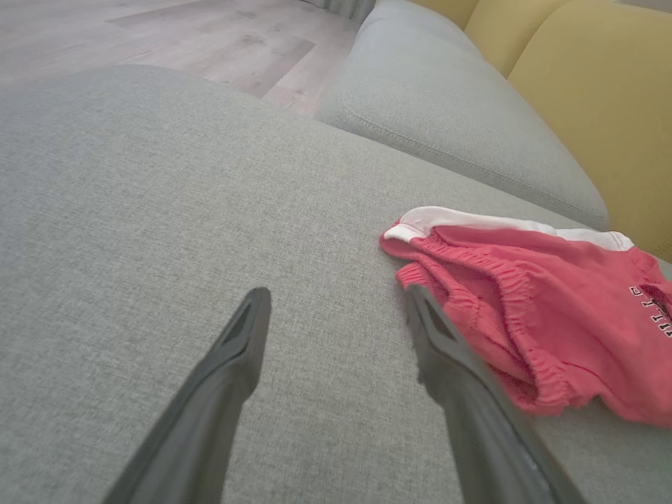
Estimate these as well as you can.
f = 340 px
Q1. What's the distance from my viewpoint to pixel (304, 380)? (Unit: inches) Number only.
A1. 6.0

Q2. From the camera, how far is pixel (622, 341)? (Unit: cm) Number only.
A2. 16.2

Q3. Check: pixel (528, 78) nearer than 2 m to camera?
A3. yep

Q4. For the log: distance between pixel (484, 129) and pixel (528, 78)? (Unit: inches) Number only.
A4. 33.5

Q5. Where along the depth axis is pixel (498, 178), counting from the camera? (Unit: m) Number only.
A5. 0.562

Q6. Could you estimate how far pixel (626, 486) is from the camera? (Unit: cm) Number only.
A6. 16.2

